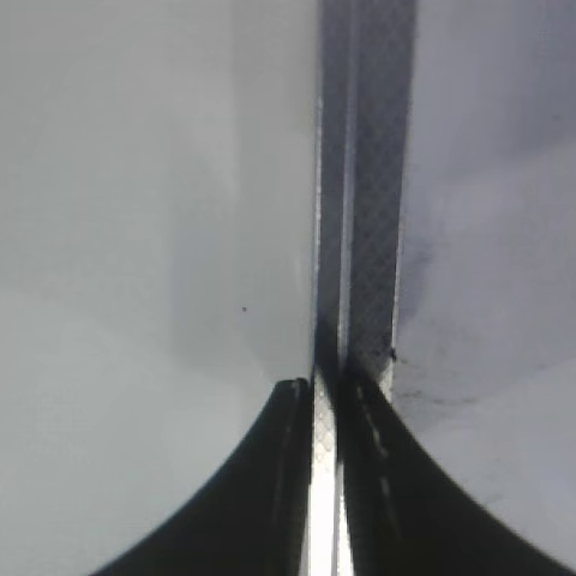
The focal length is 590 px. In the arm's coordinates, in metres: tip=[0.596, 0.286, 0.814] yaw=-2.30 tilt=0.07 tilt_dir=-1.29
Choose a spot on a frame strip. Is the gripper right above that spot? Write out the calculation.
Frame strip: at (324, 389)
Spot straight below the gripper: (328, 413)
Error right in the picture ≈ -0.001 m
Error up in the picture ≈ 0.004 m
Picture right, in the arm's axes = (cos(yaw), sin(yaw)) = (cos(-2.30), sin(-2.30)) = (-0.666, -0.746)
Picture up, in the arm's axes = (-sin(yaw), cos(yaw)) = (0.746, -0.666)
Move = error right · picture right + error up · picture up = -0.001 · (-0.666, -0.746) + 0.004 · (0.746, -0.666) = (0.004, -0.002) m
New position = tip + move = (0.596, 0.286) + (0.004, -0.002) = (0.600, 0.284) m
Distance to move = √(0.004² + (-0.002)²) = 0.004 m
Lined up (within 0.02 m)? 0.004 < 0.02, so yes
